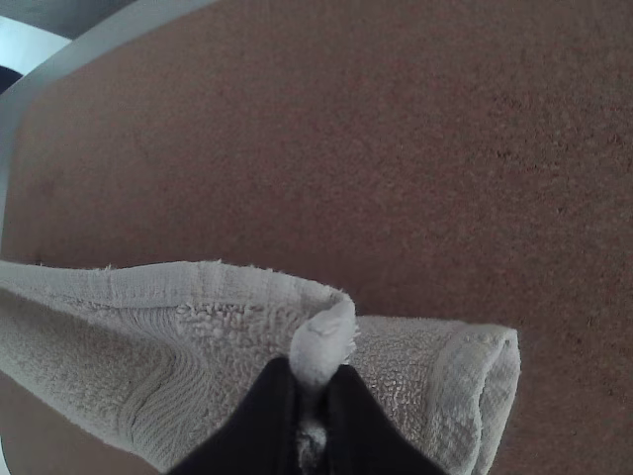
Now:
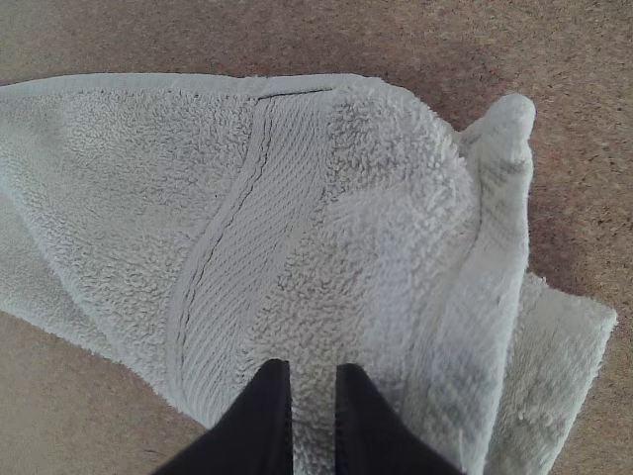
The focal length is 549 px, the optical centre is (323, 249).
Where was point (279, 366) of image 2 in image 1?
on the gripper
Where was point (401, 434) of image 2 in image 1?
on the gripper
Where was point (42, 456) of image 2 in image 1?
out of view
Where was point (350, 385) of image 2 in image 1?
on the gripper
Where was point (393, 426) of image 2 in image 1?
on the gripper
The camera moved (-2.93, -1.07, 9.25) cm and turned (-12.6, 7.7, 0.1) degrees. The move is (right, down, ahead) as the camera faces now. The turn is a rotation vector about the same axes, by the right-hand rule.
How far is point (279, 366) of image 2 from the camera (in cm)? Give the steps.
In image 1: it moves with the camera, so can't triangulate
Depth ≈ 9.0 cm
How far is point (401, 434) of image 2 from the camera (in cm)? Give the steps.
In image 1: it moves with the camera, so can't triangulate
Depth ≈ 6.2 cm
